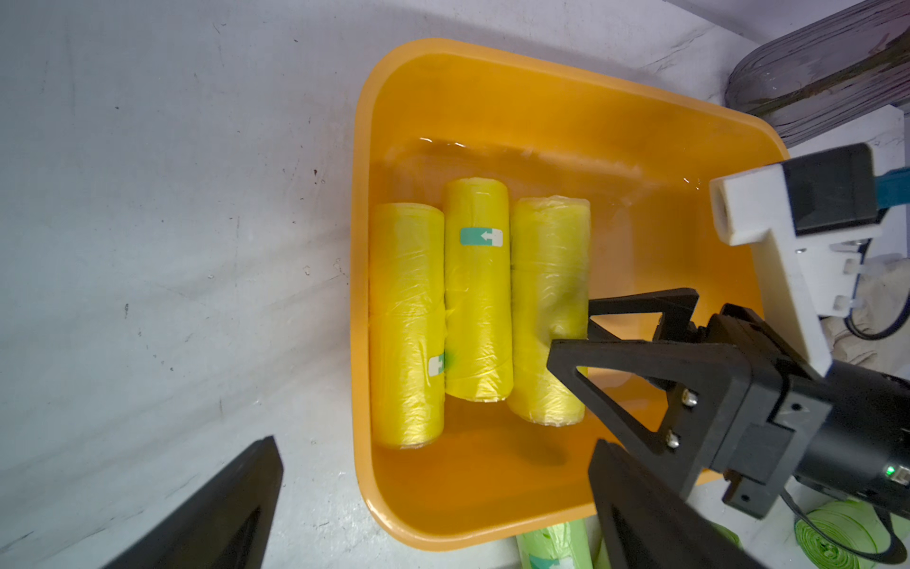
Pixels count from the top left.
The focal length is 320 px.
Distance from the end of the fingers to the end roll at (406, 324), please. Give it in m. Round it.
approx. 0.09 metres
